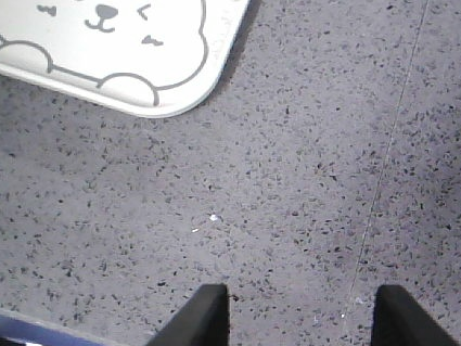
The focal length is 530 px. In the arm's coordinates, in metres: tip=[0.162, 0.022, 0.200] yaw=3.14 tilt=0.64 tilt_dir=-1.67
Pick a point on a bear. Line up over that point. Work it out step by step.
Bear: at (112, 16)
Going straight down, the gripper lands at: (283, 325)
Offset right in the image ~ -0.089 m
Offset up in the image ~ 0.151 m
Image right, in the arm's axes = (cos(yaw), sin(yaw)) = (cos(3.14), sin(3.14)) = (-1.000, 0.002)
Image up, in the arm's axes = (-sin(yaw), cos(yaw)) = (-0.002, -1.000)
Move = offset right * image right + offset up * image up = -0.089 * (-1.000, 0.002) + 0.151 * (-0.002, -1.000) = (0.089, -0.151) m
New position = tip + move = (0.162, 0.022) + (0.089, -0.151) = (0.251, -0.129) m
Distance to move = sqrt(0.089**2 + (-0.151)**2) = 0.175 m
Lined up already (within 0.02 m)? 0.175 >= 0.02, so no
